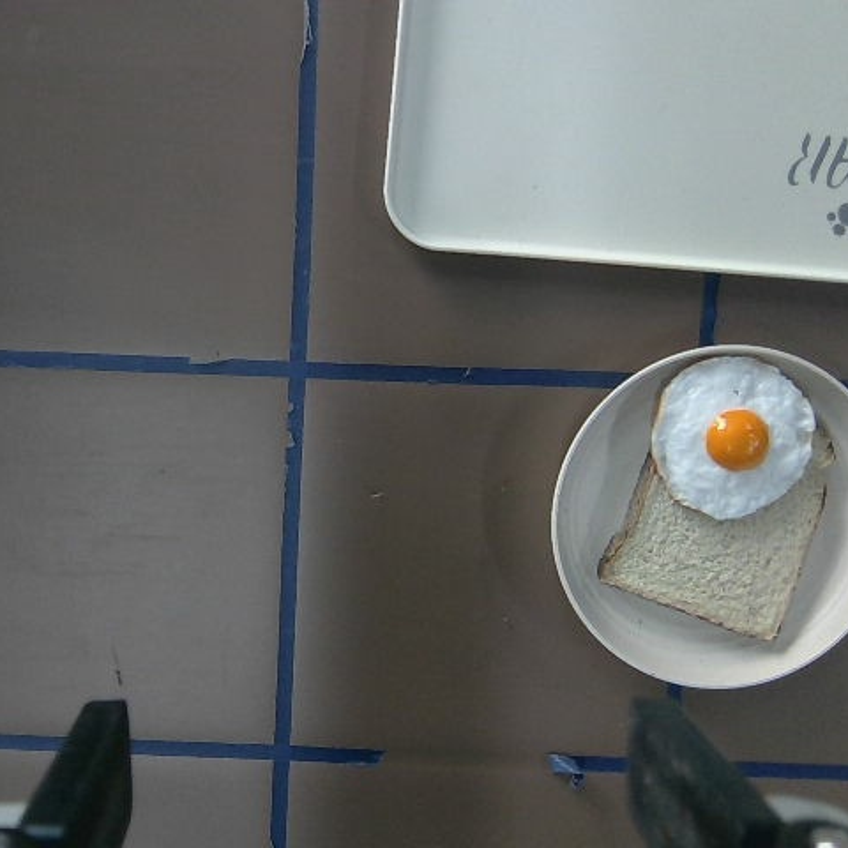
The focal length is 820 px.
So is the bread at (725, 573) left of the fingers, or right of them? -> Right, I think.
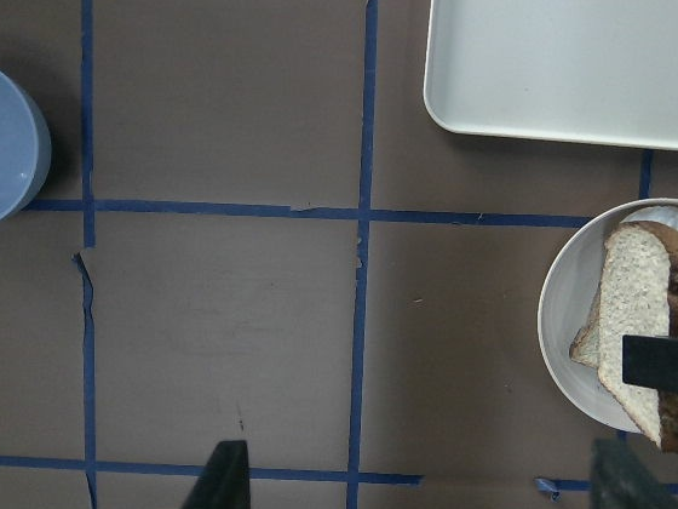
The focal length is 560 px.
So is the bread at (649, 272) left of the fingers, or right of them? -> Right, I think.
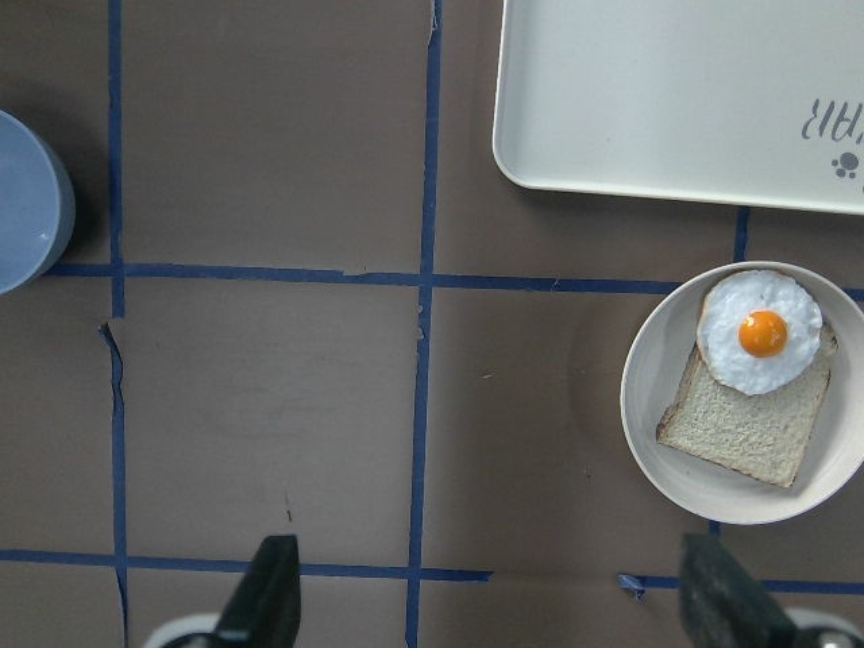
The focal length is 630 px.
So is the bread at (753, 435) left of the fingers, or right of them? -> Right, I think.
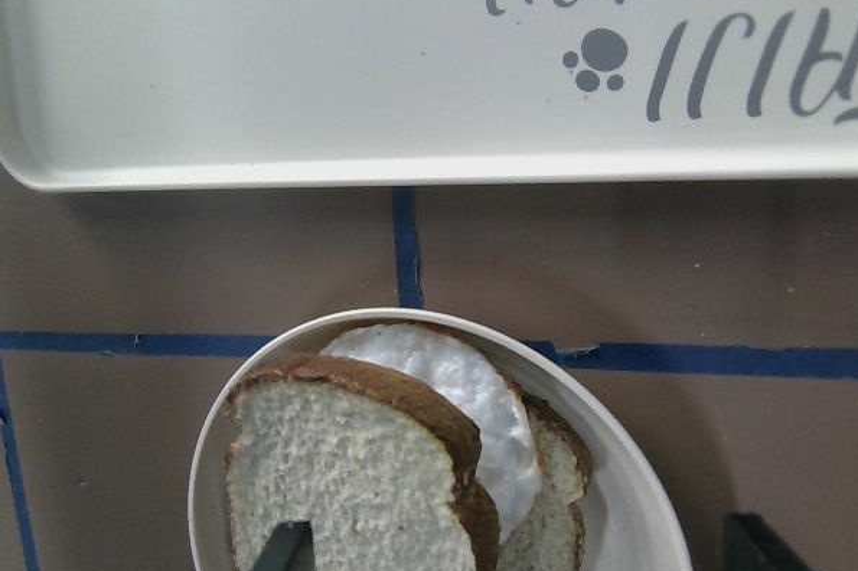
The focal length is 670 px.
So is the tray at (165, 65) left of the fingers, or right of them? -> Left, I think.
